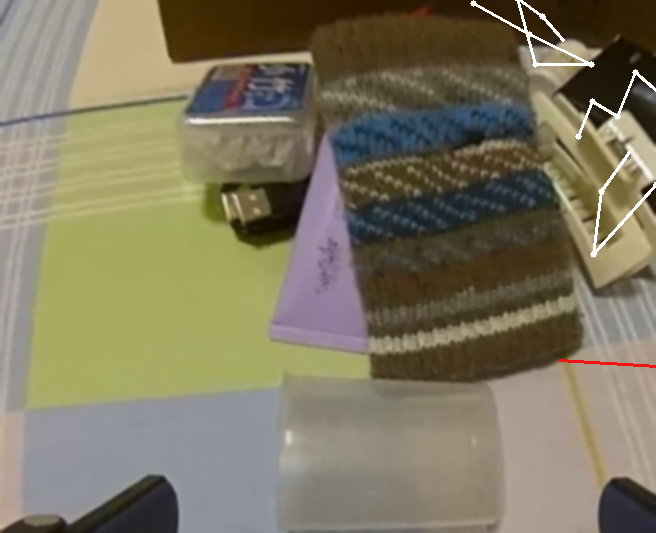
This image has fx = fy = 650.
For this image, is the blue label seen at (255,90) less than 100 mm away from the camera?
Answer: No.
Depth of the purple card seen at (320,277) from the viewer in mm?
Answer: I'd estimate 255 mm.
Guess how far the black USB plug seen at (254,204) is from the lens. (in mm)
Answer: That's 269 mm.
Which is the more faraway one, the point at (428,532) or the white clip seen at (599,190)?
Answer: The white clip seen at (599,190) is the more distant one.
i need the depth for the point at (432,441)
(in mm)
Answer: The point at (432,441) sits about 209 mm away.
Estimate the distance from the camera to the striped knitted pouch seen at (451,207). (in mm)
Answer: The striped knitted pouch seen at (451,207) sits about 244 mm away.
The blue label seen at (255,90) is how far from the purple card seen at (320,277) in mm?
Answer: Roughly 88 mm in a straight line.
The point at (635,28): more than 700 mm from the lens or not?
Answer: No.
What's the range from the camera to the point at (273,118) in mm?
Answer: About 257 mm from the camera.
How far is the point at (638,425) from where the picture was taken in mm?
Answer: The camera is 233 mm from the point at (638,425).
